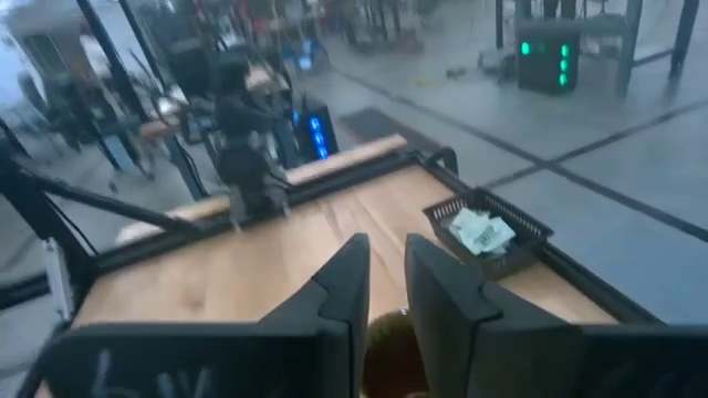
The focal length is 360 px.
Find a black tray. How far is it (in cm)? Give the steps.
Pixel: (478, 199)
Opposite edges: (439, 202), (533, 262)
Size in the image = √((533 − 439)² + (262 − 202)²) = 112 px
True size ≈ 16.3 cm
Depth = focal length × true size ÷ size in the image = 360 × 16.3 ÷ 112 = 52.4 cm
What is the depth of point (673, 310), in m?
1.26
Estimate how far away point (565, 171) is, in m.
2.16
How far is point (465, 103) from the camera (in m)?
3.50
